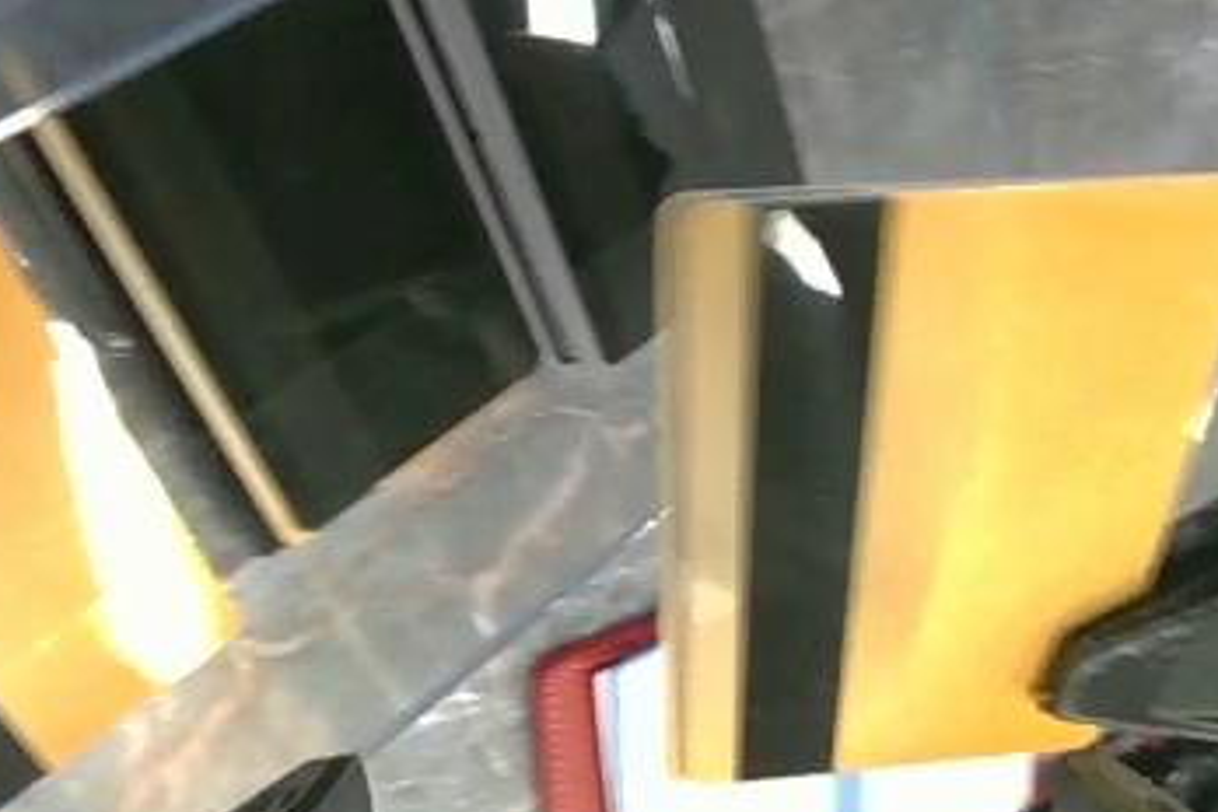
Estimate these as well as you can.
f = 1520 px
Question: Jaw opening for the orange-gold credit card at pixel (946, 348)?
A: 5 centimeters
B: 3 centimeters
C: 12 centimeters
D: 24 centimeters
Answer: A

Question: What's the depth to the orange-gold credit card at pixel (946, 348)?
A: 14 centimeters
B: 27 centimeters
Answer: A

